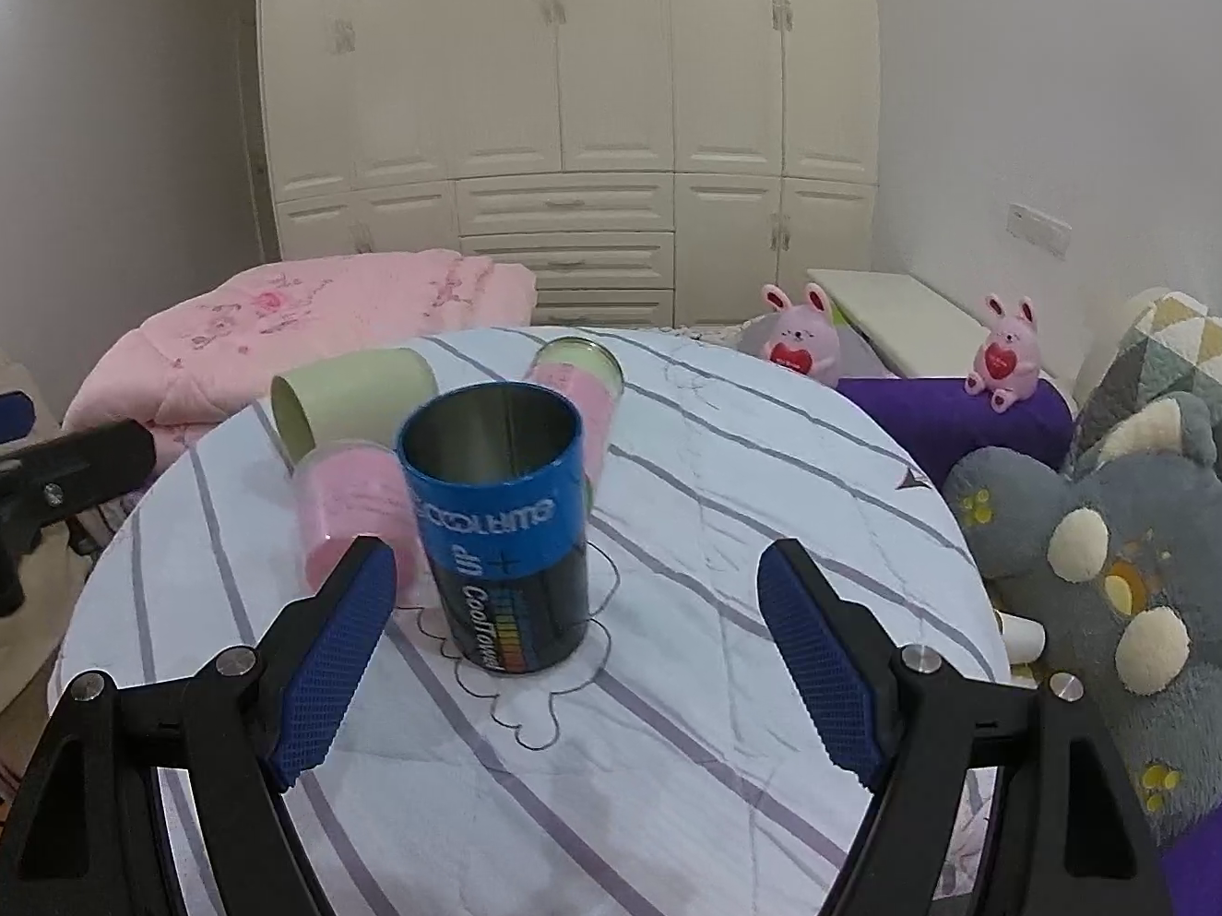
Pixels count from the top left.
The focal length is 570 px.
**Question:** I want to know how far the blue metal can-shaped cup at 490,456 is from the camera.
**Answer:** 23.1 cm

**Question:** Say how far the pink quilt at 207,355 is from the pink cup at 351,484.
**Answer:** 89.4 cm

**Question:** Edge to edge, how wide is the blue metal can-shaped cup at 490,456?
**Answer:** 5.7 cm

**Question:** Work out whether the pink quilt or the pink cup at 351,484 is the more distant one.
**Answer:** the pink quilt

